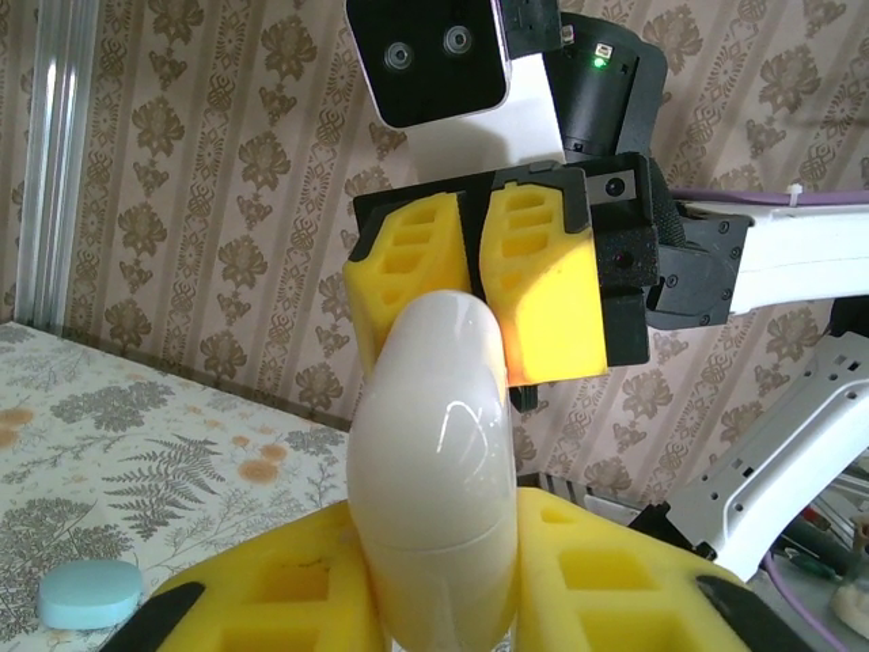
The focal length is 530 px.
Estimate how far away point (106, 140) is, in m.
0.67
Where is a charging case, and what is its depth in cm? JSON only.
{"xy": [429, 448], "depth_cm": 6.0}
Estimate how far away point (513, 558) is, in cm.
6.7
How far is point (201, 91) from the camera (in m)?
0.65
